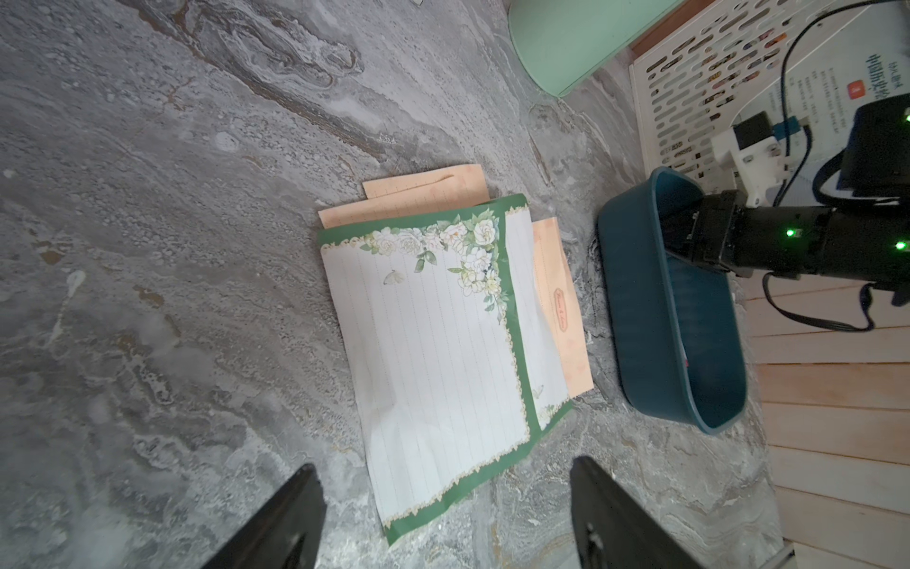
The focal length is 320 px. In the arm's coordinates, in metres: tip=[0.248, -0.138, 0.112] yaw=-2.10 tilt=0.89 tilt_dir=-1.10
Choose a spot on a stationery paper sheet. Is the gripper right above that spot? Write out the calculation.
Stationery paper sheet: at (431, 279)
Where the gripper would land: (346, 426)
Offset right in the picture ≈ 0.041 m
Offset up in the picture ≈ 0.081 m
Picture right, in the arm's axes = (cos(yaw), sin(yaw)) = (cos(-2.10), sin(-2.10)) = (-0.505, -0.863)
Picture up, in the arm's axes = (-sin(yaw), cos(yaw)) = (0.863, -0.505)
Move = offset right * picture right + offset up * picture up = 0.041 * (-0.505, -0.863) + 0.081 * (0.863, -0.505) = (0.049, -0.076) m
Goal = tip + move = (0.248, -0.138) + (0.049, -0.076) = (0.297, -0.214) m
Distance to move = sqrt(0.049^2 + (-0.076)^2) = 0.090 m
Lined up (within 0.02 m)? 0.090 >= 0.02, so no
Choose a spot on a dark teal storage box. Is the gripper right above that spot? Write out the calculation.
Dark teal storage box: at (671, 303)
Where the gripper would land: (346, 426)
Offset right in the picture ≈ 0.259 m
Offset up in the picture ≈ 0.083 m
Picture right, in the arm's axes = (cos(yaw), sin(yaw)) = (cos(-2.10), sin(-2.10)) = (-0.505, -0.863)
Picture up, in the arm's axes = (-sin(yaw), cos(yaw)) = (0.863, -0.505)
Move = offset right * picture right + offset up * picture up = 0.259 * (-0.505, -0.863) + 0.083 * (0.863, -0.505) = (-0.059, -0.265) m
Goal = tip + move = (0.248, -0.138) + (-0.059, -0.265) = (0.189, -0.403) m
Distance to move = sqrt((-0.059)^2 + (-0.265)^2) = 0.271 m
Lined up (within 0.02 m)? 0.271 >= 0.02, so no
